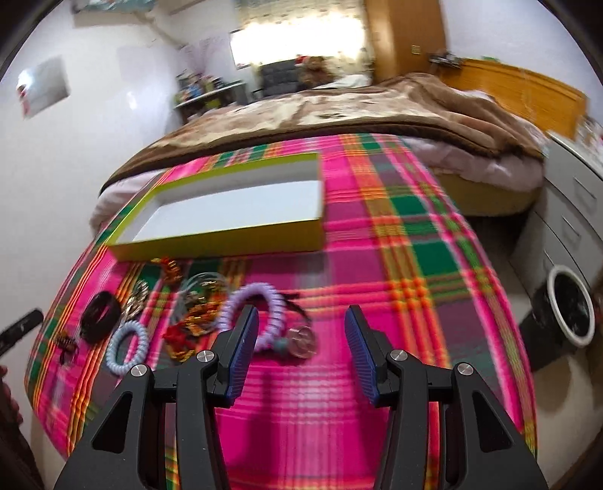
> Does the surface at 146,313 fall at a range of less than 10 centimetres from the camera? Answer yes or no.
no
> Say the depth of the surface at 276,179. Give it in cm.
around 30.6 centimetres
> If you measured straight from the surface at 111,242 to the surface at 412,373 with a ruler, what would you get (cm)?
around 34.5 centimetres
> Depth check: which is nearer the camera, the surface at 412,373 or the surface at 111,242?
the surface at 412,373
